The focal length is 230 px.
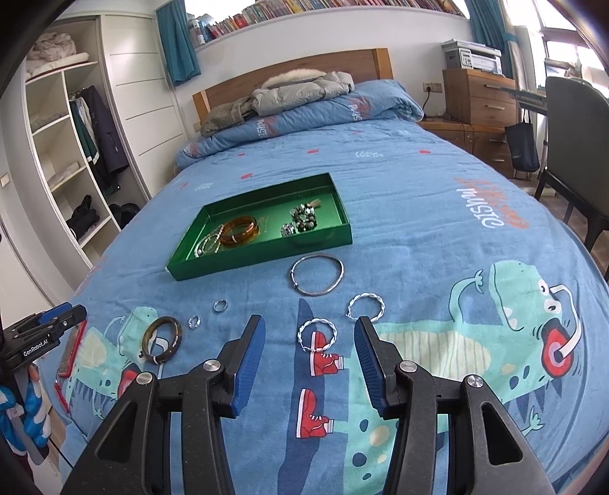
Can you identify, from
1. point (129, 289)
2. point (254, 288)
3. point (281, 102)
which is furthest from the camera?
point (281, 102)

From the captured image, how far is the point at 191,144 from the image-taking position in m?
1.26

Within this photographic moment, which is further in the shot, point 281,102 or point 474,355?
point 281,102

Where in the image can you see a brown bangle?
[162, 337]

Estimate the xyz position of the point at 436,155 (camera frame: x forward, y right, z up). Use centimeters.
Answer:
(57.6, 37.5, 31.1)

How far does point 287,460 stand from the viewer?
14.4 centimetres

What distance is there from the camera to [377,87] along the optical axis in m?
1.10

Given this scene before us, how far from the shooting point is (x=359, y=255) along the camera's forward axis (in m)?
0.31

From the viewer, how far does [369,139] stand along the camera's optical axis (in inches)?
31.28

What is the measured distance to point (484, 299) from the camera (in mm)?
207

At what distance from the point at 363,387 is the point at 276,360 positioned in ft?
0.29

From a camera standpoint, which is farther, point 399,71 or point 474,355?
point 399,71

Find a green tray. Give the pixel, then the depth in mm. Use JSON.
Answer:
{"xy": [266, 254], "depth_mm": 332}

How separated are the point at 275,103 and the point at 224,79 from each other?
0.80m

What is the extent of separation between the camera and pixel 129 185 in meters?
1.26

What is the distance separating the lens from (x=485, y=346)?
0.573 feet

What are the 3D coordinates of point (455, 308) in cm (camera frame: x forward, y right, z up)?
(20.9, 15.2, -5.1)

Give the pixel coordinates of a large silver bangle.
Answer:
[316, 274]

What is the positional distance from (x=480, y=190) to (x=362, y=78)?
4.927ft

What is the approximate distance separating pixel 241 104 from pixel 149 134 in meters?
0.76
